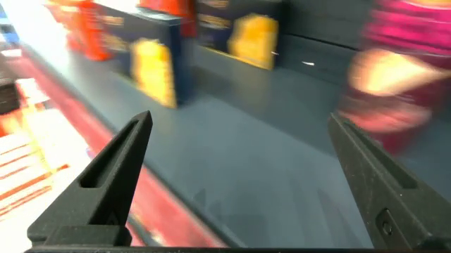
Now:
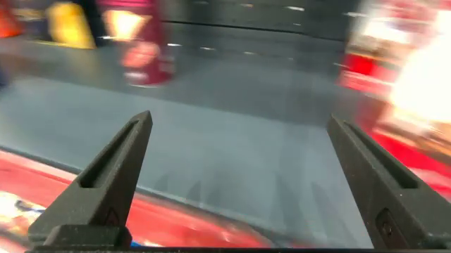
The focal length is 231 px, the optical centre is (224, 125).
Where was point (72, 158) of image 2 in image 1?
out of view
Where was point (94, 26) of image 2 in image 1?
[281, 45]
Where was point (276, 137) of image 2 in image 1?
out of view
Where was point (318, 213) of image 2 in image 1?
out of view
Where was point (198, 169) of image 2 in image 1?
out of view
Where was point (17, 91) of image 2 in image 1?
[203, 124]
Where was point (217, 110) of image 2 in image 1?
out of view
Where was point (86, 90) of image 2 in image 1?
[290, 146]
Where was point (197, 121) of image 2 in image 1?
out of view
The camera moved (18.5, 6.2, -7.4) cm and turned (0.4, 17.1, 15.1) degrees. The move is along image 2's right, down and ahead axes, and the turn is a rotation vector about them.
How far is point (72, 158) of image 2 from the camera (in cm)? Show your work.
In image 1: out of view, so can't triangulate
Depth by eye ~ 22.6 cm
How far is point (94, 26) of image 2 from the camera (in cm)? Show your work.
In image 1: (281, 45)
Lens distortion: small
With the camera's turn undone = (281, 45) rotated by (-0.4, -17.1, -15.1) degrees = (190, 45)
Disparity in x = 190 - 94 = 96 px
Pixels from centre = 190 - 224 = -34 px
Depth = (focal length * move right - pixels from centre * move ahead) / disparity = (231 * 18.5 - (-34) * (-7.4)) / 96 = (4273.5 - 251.6) / 96 = 4021.9 / 96 = 41.9 cm
